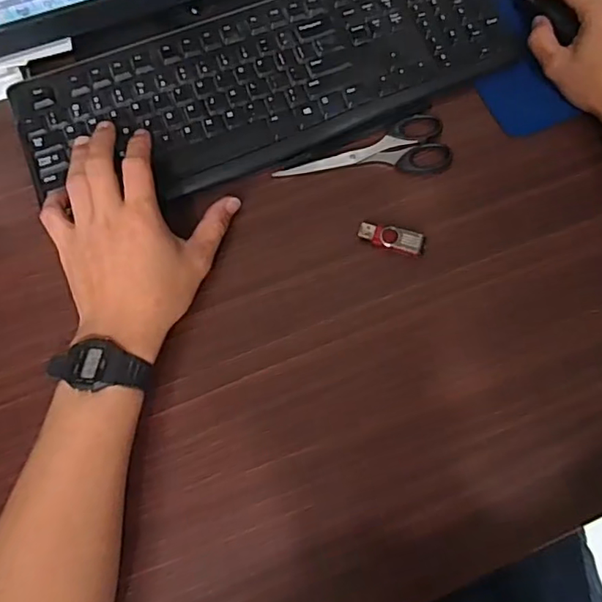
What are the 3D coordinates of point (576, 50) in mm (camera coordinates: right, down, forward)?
(241, -219, 432)

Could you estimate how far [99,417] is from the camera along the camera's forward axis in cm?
38.4

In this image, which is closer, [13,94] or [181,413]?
[181,413]

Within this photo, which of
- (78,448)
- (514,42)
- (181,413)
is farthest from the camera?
(514,42)

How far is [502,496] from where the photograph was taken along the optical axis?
390 mm

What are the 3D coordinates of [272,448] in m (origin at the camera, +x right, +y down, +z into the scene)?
(-0.018, 0.103, 0.412)

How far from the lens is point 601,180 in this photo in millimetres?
430

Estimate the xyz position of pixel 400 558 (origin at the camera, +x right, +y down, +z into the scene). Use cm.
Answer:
(7.2, 17.5, 39.8)

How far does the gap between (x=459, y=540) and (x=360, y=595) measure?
7.7cm

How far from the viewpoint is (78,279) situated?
42.4 centimetres

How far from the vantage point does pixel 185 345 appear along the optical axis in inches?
17.50

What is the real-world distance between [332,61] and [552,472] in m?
0.38

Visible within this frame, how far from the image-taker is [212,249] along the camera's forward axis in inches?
17.48

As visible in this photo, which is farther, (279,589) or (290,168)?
(290,168)

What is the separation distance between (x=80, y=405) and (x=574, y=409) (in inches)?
13.75

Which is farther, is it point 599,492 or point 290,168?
point 290,168

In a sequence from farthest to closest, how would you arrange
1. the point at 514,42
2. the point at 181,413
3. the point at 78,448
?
the point at 514,42 > the point at 181,413 > the point at 78,448

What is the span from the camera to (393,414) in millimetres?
406

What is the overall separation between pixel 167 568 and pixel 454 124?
0.41 m

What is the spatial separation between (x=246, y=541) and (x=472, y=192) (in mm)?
312

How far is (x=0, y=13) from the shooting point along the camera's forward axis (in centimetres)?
41.9

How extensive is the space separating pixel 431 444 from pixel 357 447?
0.05m

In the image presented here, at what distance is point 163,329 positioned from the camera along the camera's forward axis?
0.42 metres
